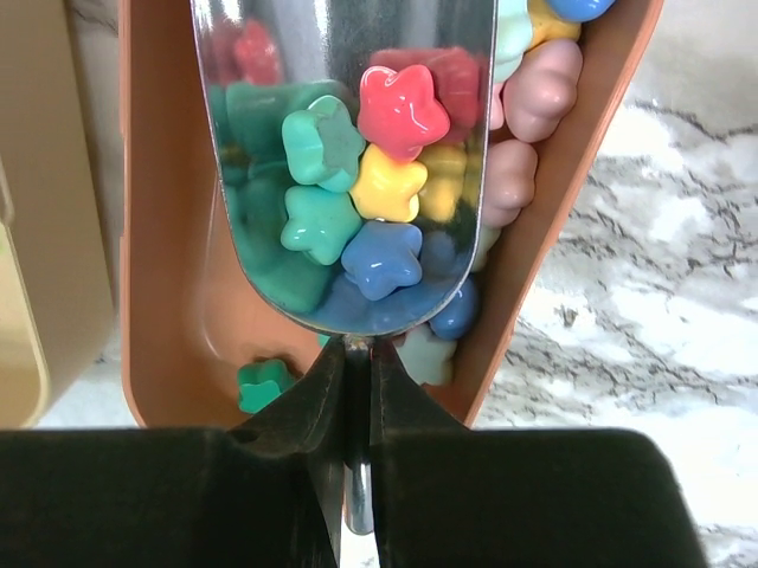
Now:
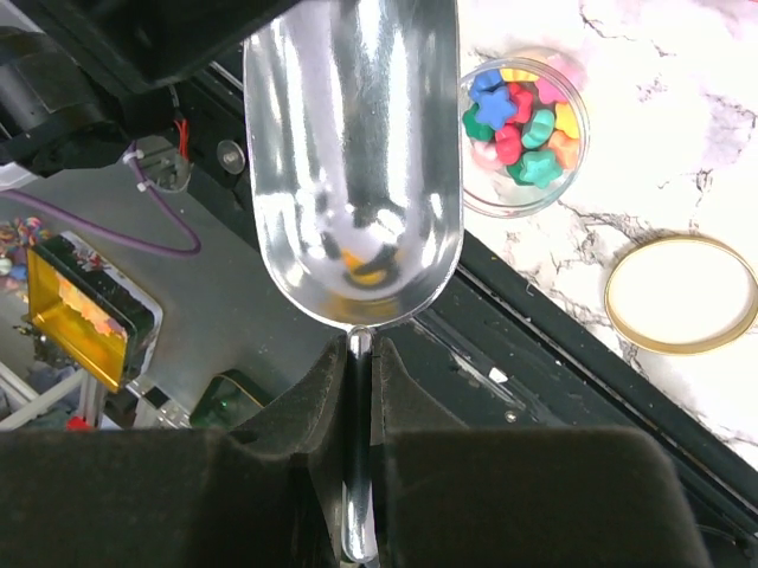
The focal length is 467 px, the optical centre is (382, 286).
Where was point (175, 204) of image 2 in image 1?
out of view
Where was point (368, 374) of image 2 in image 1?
on the gripper
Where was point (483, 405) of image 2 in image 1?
out of view
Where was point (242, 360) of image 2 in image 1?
out of view
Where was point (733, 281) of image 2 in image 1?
out of view
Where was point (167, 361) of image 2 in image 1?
out of view
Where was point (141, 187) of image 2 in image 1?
out of view
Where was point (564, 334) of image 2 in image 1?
out of view
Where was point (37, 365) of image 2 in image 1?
out of view
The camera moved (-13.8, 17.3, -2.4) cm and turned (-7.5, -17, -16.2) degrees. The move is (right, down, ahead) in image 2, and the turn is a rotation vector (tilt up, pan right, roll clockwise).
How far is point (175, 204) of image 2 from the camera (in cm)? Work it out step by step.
In image 1: out of view, so can't triangulate
Depth ≈ 48.1 cm
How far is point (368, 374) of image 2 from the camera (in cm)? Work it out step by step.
In image 1: it moves with the camera, so can't triangulate
Depth ≈ 10.9 cm
